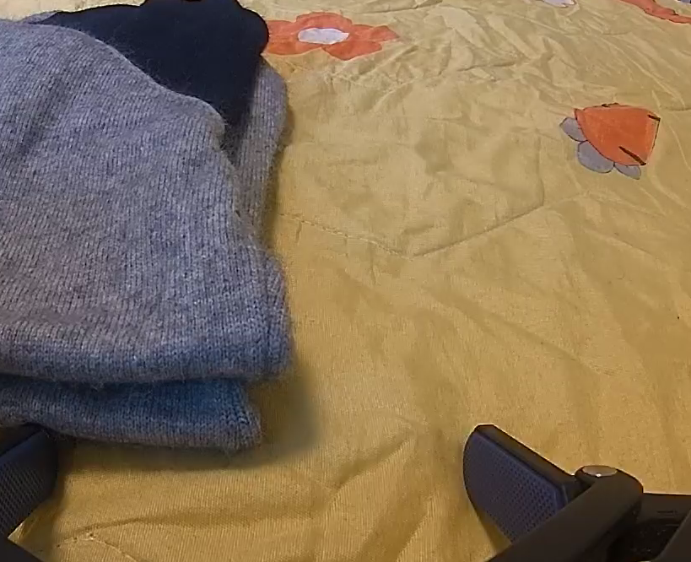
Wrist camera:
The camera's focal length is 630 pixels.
Find the real distance, not the image one, between the spot at pixel 674,507 and the spot at pixel 175,168. (in cm) -> About 15.0 centimetres
Work out how far the spot at pixel 14,51 is from the camera's viewpoint. (in cm) -> About 22.6 centimetres
What's the distance from my viewpoint to the spot at pixel 600,531 (cm)? -> About 7.3 centimetres
Which one is closer to the lens, the spot at pixel 674,507 or the spot at pixel 628,238, in this image? -> The spot at pixel 674,507
